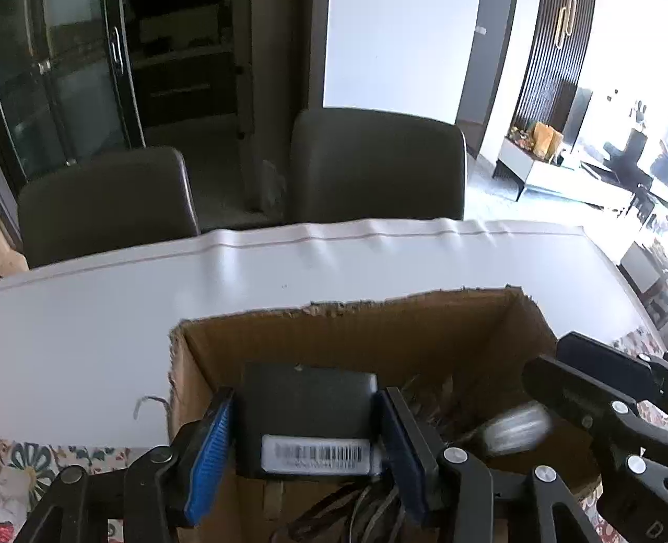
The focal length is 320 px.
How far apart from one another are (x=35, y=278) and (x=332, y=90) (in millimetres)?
1099

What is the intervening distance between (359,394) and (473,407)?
21.0 cm

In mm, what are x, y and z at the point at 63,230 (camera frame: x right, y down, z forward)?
(-452, -88, 401)

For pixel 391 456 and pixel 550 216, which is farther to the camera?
pixel 550 216

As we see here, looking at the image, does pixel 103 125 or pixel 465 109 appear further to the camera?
pixel 465 109

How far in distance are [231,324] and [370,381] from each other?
8.8 centimetres

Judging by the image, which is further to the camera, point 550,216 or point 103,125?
point 550,216

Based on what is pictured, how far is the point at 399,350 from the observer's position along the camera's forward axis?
8.61 inches

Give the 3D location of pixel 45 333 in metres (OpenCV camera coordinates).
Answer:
(-0.382, 0.068, 0.292)

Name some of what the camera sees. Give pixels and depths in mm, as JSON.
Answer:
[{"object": "flashlight", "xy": [512, 428], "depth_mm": 128}, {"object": "black power adapter", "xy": [306, 418], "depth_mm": 93}, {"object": "open cardboard box", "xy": [415, 334], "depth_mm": 207}]

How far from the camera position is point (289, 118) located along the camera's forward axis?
51.45 inches

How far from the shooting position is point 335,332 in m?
0.185

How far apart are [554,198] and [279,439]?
3144 millimetres

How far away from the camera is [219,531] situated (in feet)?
0.429

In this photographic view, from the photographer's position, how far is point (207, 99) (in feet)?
8.278

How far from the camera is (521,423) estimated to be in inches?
5.02

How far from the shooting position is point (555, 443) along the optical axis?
0.158 m

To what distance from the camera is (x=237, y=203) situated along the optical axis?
171.6 centimetres
